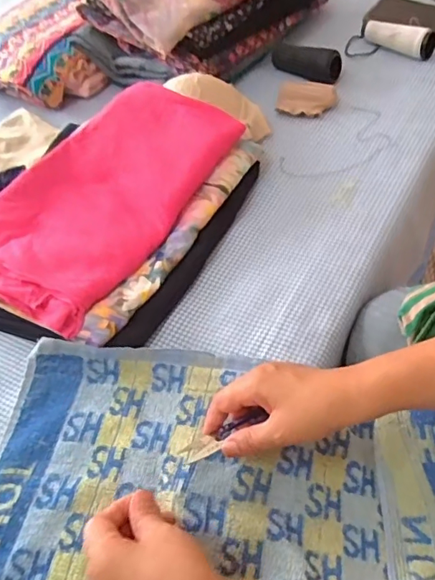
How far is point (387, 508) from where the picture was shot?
0.398 meters

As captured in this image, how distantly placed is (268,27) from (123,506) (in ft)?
2.194

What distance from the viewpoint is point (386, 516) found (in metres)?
0.395

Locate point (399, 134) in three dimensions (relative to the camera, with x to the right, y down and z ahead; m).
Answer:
(0.241, -0.201, 0.617)

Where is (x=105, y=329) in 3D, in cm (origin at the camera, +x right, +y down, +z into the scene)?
(-9.8, 4.0, 47.9)

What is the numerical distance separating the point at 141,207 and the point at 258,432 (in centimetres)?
30.6

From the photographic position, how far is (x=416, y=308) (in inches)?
16.78

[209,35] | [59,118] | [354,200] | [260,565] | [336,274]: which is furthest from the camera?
[59,118]

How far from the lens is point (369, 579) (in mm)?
350

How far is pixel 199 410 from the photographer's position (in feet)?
1.433

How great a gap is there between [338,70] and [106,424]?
22.08 inches

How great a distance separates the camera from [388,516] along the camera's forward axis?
0.394 metres

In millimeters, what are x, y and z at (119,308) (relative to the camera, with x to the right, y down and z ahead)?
(-89, 21, 495)

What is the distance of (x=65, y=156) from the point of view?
23.87 inches

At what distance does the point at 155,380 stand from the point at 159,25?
0.485 meters

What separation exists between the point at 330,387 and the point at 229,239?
266 millimetres

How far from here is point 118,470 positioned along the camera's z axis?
421 mm

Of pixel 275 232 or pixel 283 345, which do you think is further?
pixel 275 232

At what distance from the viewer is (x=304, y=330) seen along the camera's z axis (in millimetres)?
477

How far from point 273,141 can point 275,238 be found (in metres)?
0.166

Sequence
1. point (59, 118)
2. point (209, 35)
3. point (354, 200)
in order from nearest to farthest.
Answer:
point (354, 200) < point (209, 35) < point (59, 118)

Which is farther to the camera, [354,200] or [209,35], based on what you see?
[209,35]

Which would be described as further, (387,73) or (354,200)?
(387,73)
